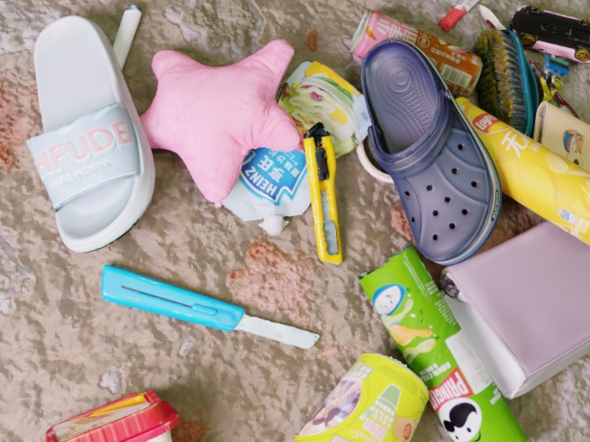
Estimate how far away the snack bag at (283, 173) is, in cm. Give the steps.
Opposite edges: (343, 78), (261, 228)
Actual span across the view ≈ 18.4 cm
Span in pixels = √((343 − 261)² + (228 − 78)²) = 171 px
Focal length ≈ 890 px
Depth = focal length × actual span ÷ span in pixels = 890 × 18.4 ÷ 171 = 95.8 cm
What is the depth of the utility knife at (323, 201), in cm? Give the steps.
Opposite edges: (315, 124), (333, 264)
Actual span across the view ≈ 14.9 cm
Span in pixels = √((333 − 315)² + (264 − 124)²) = 141 px
Depth = focal length × actual span ÷ span in pixels = 890 × 14.9 ÷ 141 = 94.0 cm
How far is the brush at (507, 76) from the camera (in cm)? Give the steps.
Opposite edges: (508, 28), (514, 128)
Actual span across the view ≈ 11.8 cm
Span in pixels = √((514 − 508)² + (128 − 28)²) = 100 px
Depth = focal length × actual span ÷ span in pixels = 890 × 11.8 ÷ 100 = 105.0 cm
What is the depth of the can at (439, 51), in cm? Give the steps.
Opposite edges: (354, 33), (480, 74)
Actual span across the view ≈ 15.2 cm
Span in pixels = √((480 − 354)² + (74 − 33)²) = 133 px
Depth = focal length × actual span ÷ span in pixels = 890 × 15.2 ÷ 133 = 101.7 cm
